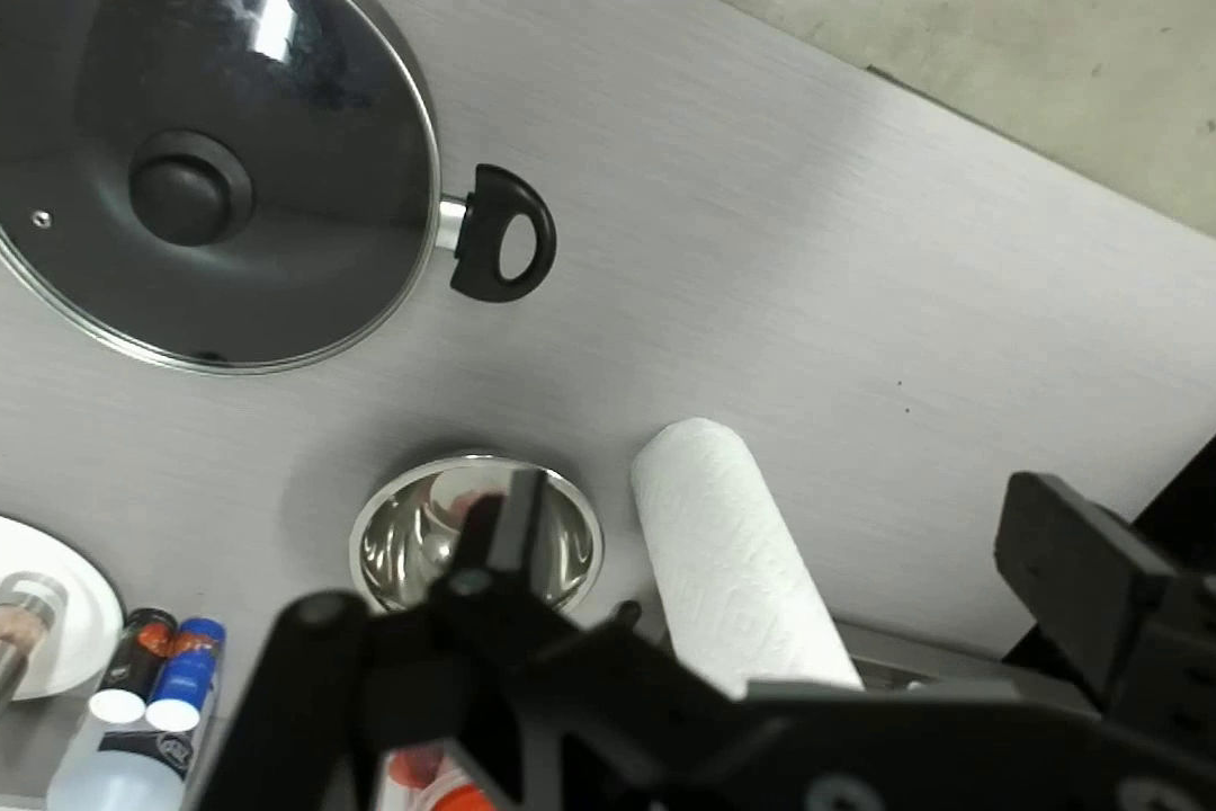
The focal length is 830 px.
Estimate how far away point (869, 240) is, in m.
0.543
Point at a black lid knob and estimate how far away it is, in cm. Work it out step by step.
Location: (182, 202)
Edges: (191, 132), (191, 247)
Size in the image = 247 - 132 = 115 px
Actual size ≈ 6.0 cm
Distance from the camera = focal length · actual size / size in the image = 830 · 6.0 / 115 = 43.3 cm
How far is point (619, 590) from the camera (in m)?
0.712
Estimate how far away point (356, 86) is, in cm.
43.5
